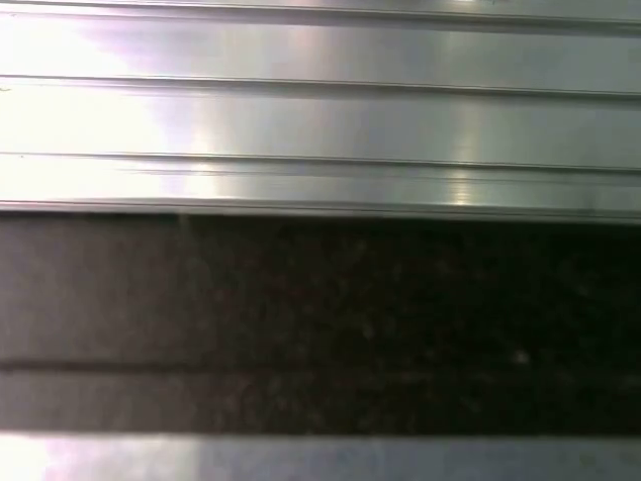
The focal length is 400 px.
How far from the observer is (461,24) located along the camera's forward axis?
0.208 m

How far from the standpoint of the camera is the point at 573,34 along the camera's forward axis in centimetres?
20.8

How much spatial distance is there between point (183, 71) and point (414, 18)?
4.80 inches

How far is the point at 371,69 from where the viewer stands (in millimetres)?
207

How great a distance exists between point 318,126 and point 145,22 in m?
0.104

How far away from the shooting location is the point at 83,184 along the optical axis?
0.214 metres

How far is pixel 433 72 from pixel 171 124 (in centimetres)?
13.8

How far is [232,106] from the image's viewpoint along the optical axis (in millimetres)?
206

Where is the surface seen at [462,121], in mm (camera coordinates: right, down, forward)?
(76, -63, 214)

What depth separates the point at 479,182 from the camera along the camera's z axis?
21.8cm

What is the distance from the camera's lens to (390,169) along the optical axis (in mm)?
217

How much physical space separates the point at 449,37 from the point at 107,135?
0.186m

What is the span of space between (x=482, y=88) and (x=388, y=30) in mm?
57

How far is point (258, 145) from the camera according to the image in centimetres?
20.8

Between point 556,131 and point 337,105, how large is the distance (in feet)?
0.393

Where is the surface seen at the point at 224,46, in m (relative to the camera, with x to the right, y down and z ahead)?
(-0.049, -0.099, 0.205)

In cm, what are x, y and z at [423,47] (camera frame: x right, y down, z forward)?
(5.3, -10.0, 20.7)

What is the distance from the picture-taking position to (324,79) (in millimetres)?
206
